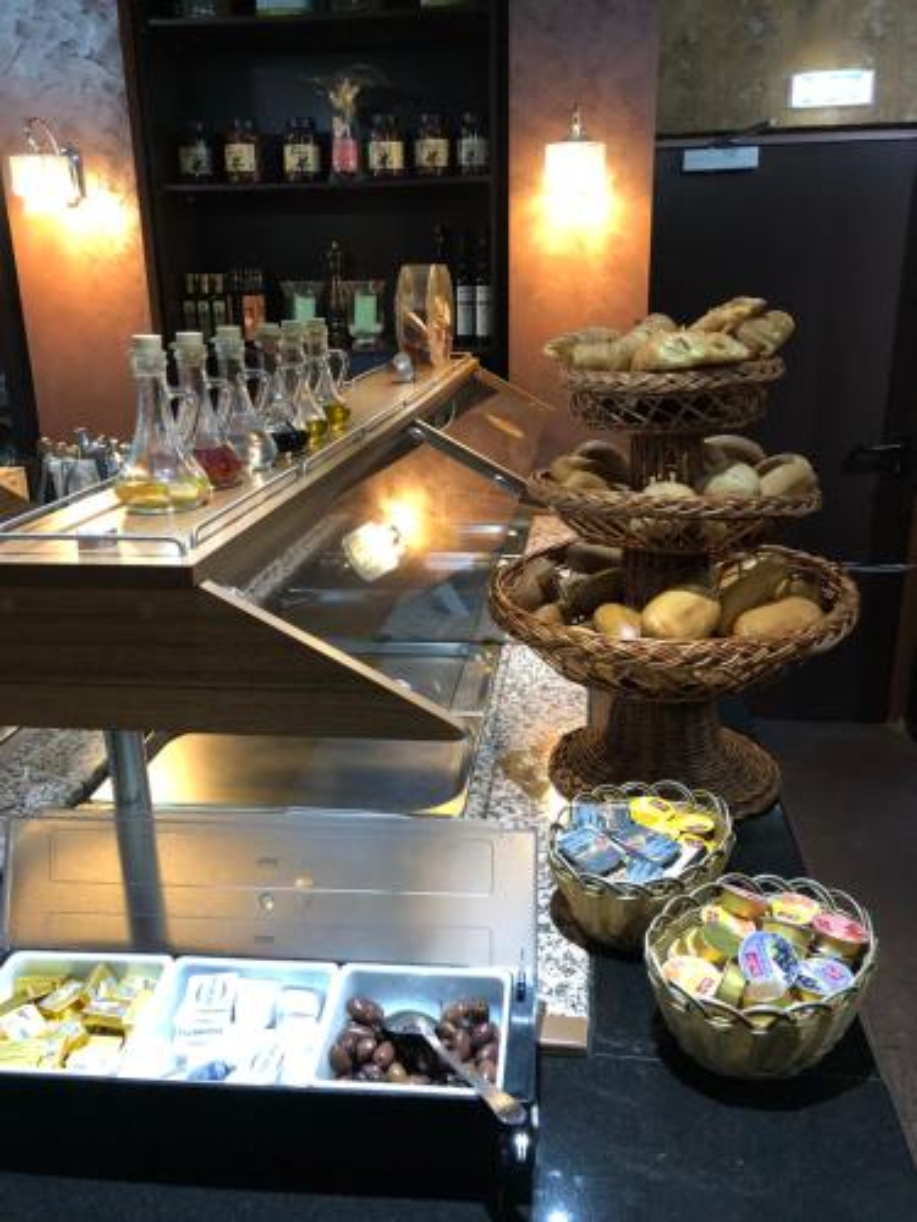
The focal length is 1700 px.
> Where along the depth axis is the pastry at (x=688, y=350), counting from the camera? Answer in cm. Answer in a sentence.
From the viewpoint of this photo, the pastry at (x=688, y=350) is 190.4 cm away.
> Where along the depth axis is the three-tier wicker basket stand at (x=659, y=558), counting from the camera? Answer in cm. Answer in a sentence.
From the viewpoint of this photo, the three-tier wicker basket stand at (x=659, y=558) is 203.7 cm away.
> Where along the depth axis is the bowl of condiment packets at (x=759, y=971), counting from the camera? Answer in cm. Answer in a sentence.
From the viewpoint of this photo, the bowl of condiment packets at (x=759, y=971) is 162.9 cm away.
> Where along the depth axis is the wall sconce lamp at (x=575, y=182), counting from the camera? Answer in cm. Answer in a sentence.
From the viewpoint of this photo, the wall sconce lamp at (x=575, y=182) is 406.6 cm away.
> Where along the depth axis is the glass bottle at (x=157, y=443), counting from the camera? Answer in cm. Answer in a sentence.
From the viewpoint of this photo, the glass bottle at (x=157, y=443) is 175.9 cm away.
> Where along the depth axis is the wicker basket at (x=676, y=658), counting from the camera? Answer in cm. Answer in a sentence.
From the viewpoint of this photo, the wicker basket at (x=676, y=658) is 184.4 cm away.
